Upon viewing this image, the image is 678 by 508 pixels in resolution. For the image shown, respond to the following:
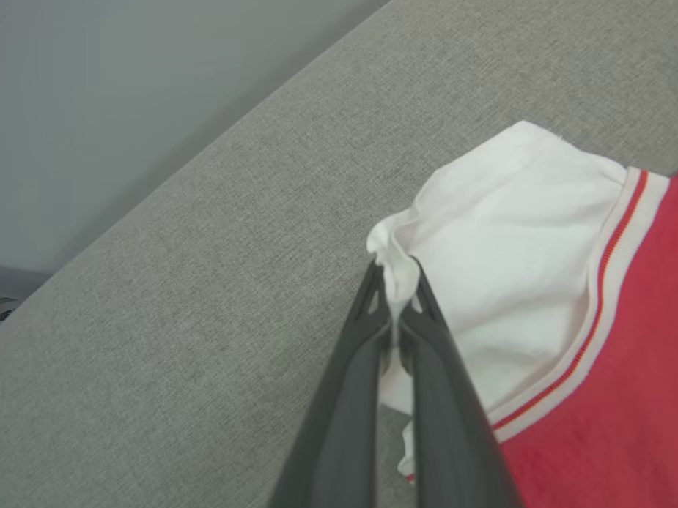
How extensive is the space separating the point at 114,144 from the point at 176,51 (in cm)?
13.1

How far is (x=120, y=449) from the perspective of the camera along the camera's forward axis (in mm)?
182

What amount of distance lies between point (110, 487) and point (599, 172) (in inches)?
10.84

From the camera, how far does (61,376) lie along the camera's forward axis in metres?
0.202

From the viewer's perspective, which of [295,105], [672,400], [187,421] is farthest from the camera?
[295,105]

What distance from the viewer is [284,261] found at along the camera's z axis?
18.6 centimetres

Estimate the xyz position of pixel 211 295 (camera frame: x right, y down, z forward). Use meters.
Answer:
(-0.065, 0.021, 0.191)

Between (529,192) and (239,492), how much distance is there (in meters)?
0.187

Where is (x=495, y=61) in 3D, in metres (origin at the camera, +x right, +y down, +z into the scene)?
(0.090, -0.112, 0.192)

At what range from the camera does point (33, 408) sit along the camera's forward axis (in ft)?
0.662

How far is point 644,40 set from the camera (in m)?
0.172

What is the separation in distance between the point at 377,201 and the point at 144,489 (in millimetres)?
175

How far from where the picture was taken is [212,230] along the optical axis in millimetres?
204

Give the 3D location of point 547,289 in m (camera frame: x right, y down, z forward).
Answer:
(0.091, 0.016, 0.146)

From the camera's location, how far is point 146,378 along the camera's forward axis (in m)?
0.188

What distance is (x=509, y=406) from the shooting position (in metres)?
0.140

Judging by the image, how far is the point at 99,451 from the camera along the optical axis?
18.4cm

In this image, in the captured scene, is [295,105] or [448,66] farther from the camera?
[295,105]

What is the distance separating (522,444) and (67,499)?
215 mm

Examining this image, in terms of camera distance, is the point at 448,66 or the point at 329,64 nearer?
the point at 448,66

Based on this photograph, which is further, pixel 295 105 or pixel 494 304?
pixel 295 105

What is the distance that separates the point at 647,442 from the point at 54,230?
0.597 m

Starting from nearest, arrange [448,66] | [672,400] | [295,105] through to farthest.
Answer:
1. [672,400]
2. [448,66]
3. [295,105]
